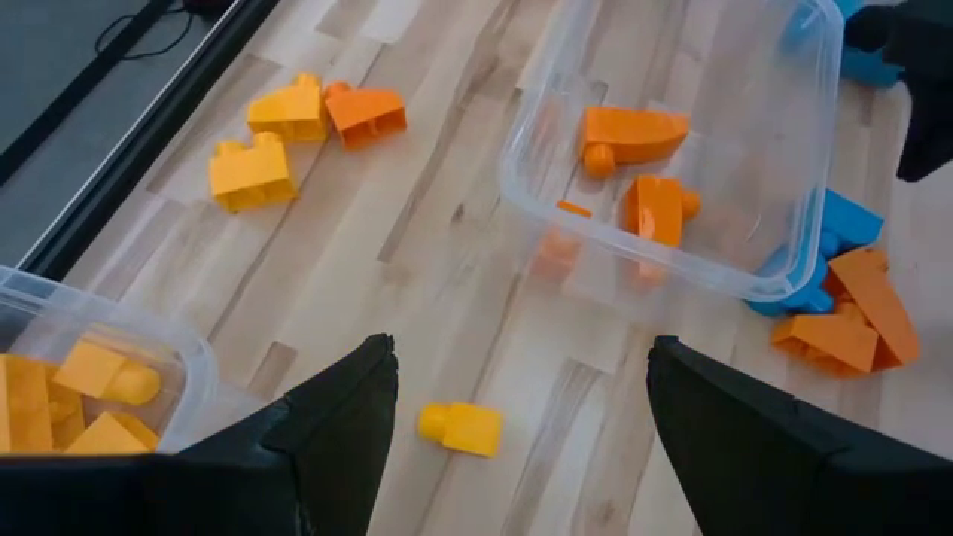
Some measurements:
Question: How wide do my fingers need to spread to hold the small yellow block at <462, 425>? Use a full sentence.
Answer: The physical width of the small yellow block at <462, 425> comes out to 3.1 cm.

